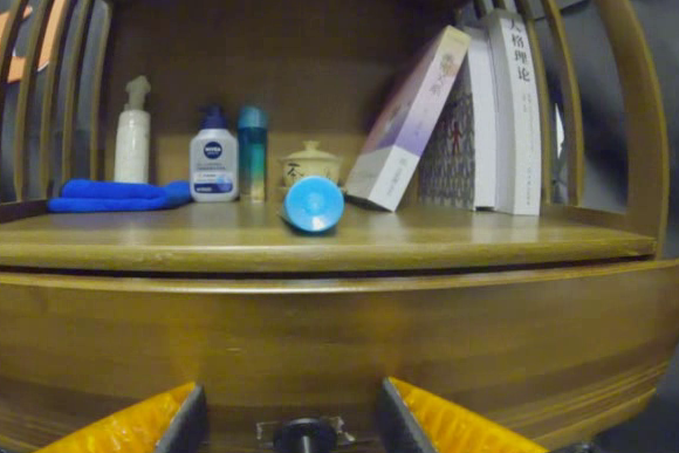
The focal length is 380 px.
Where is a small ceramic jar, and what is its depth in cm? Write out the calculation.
Location: (310, 162)
Endpoints: (281, 166), (340, 159)
Apparent size = √((340 − 281)² + (166 − 159)²) = 59 px
Physical size ≈ 6.8 cm
Depth = focal length × physical size / apparent size = 380 × 6.8 / 59 = 43.8 cm
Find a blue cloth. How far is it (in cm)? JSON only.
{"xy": [87, 197], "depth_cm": 35.1}
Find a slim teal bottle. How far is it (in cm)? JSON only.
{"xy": [253, 118], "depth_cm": 45.6}
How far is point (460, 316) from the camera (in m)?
0.148
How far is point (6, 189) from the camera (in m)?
0.296
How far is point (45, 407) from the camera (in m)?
0.149
